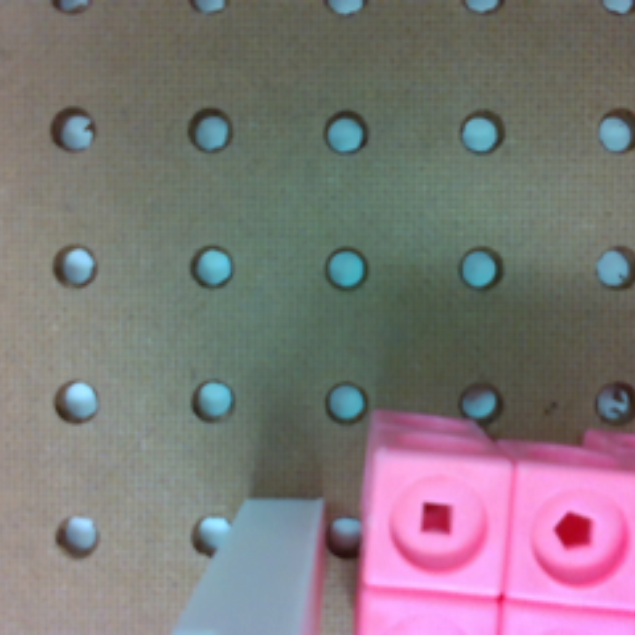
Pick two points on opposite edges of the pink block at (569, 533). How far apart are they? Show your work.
True size ≈ 2.3 cm
Endpoints: (562, 605), (578, 449)
Size in the image = √((578 − 562)² + (605 − 449)²) = 157 px
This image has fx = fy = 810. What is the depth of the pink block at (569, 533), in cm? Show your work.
Depth = focal length × true size ÷ size in the image = 810 × 2.3 ÷ 157 = 11.9 cm
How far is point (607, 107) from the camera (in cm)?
15.1
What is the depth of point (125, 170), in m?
0.151
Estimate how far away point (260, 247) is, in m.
0.151
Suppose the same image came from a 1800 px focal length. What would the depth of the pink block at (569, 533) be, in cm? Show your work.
Depth = focal length × true size ÷ size in the image = 1800 × 2.3 ÷ 157 = 26.4 cm
